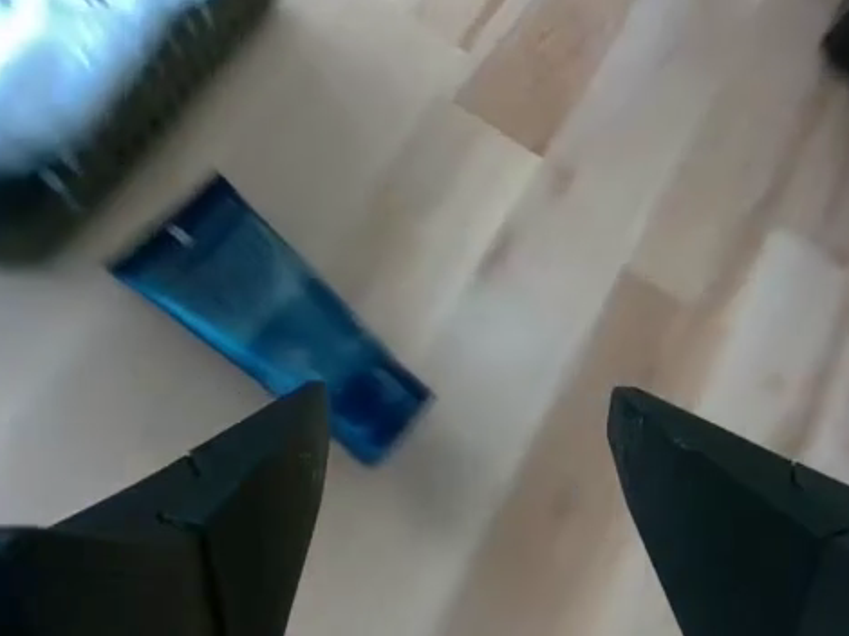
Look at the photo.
> Is the gripper currently to the right of the flat blue tube near [270, 342], so that it must move left? (Y/N)
Y.
> Along the approach vector, what's the offset from the TCP to the flat blue tube near [270, 342]? Give it in inches.
2.3 inches.
